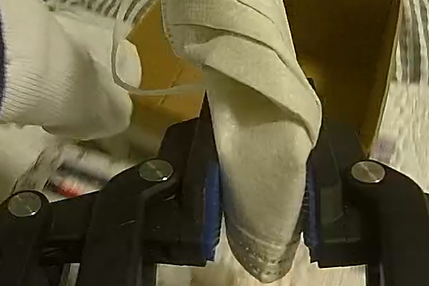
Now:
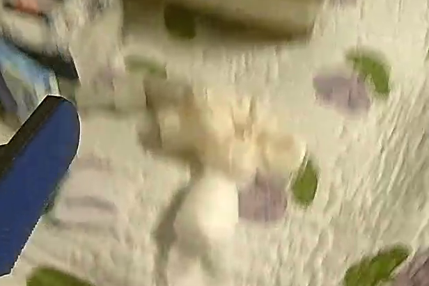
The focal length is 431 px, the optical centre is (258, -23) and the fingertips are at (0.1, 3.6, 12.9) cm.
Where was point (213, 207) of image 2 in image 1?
out of view
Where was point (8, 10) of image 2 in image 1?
[52, 191]
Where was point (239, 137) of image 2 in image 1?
out of view
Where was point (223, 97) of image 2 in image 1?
[265, 285]
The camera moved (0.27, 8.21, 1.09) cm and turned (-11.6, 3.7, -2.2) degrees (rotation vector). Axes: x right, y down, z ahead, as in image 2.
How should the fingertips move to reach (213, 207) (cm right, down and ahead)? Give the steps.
Match in image 1: out of view, so can't triangulate
Estimated depth ≈ 23.9 cm
Right of the camera ≈ -2.8 cm
Down from the camera ≈ 14.3 cm
Offset = (right, down, depth) - fingertips = (-2.8, 14.3, 23.9) - (0.1, 3.6, 12.9) = (-2.9, 10.7, 11.0) cm
Between the fingers? no
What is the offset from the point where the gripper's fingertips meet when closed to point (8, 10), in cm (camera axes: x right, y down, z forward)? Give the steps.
Match in image 1: (52, 191)
Lens distortion: too large to triangulate
Estimated depth ≈ 29.0 cm
Right of the camera ≈ -19.2 cm
Down from the camera ≈ 2.6 cm
Offset = (right, down, depth) - fingertips = (-19.2, 2.6, 29.0) - (0.1, 3.6, 12.9) = (-19.3, -1.0, 16.1) cm
Between the fingers? no
